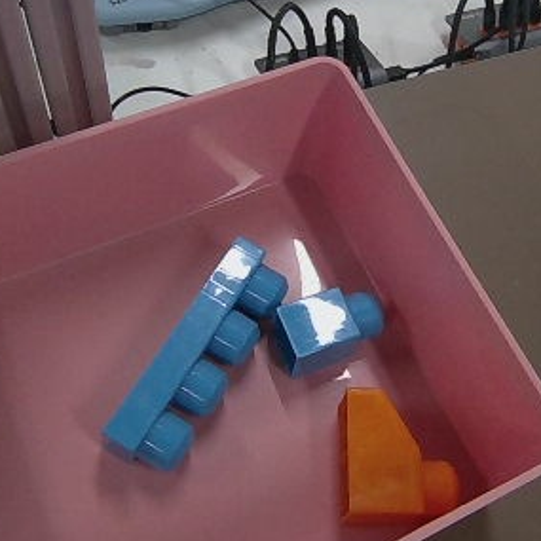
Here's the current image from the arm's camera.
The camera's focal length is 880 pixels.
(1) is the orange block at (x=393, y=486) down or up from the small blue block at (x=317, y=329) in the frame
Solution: down
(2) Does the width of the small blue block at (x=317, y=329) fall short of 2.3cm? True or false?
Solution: false
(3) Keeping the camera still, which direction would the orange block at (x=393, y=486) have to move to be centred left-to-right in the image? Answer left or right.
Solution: left
